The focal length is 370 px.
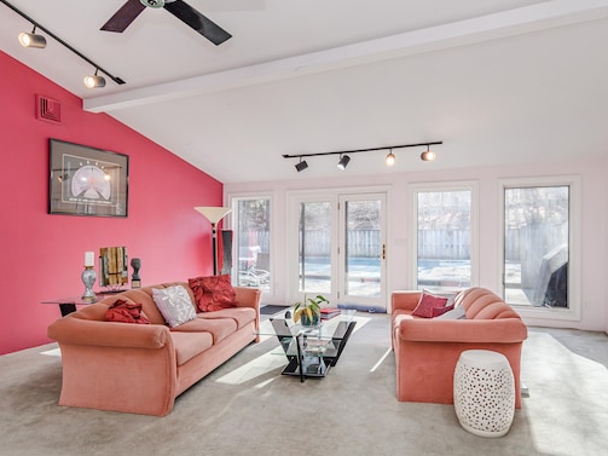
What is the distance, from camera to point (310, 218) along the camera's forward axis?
6335 millimetres

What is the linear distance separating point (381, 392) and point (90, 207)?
3.98 m

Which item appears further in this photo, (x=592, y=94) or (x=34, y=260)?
(x=34, y=260)

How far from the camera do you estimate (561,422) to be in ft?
7.64

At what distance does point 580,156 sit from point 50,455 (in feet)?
19.6

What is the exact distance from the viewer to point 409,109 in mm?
4014

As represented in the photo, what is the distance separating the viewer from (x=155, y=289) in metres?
3.60

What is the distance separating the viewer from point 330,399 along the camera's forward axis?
273cm

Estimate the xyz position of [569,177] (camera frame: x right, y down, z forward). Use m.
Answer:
(3.47, -0.66, 4.70)

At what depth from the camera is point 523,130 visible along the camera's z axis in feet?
13.6

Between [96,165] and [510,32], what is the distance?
4.58m

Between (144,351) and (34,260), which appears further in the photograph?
(34,260)

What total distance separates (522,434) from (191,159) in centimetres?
550

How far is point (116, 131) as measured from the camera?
4.98m

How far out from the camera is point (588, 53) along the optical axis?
2.96 m

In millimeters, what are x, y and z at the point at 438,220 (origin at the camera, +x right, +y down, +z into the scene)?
(2021, -106, 5473)

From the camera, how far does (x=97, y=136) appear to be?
4738 mm

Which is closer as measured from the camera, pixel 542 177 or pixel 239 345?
pixel 239 345

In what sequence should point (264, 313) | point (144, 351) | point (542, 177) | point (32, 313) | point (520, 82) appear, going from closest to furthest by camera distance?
1. point (144, 351)
2. point (520, 82)
3. point (32, 313)
4. point (542, 177)
5. point (264, 313)

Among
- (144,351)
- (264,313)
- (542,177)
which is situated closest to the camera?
(144,351)

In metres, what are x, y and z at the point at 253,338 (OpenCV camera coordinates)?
(-0.56, 1.23, 4.12)

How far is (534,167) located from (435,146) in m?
1.41

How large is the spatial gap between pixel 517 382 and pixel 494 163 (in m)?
3.38
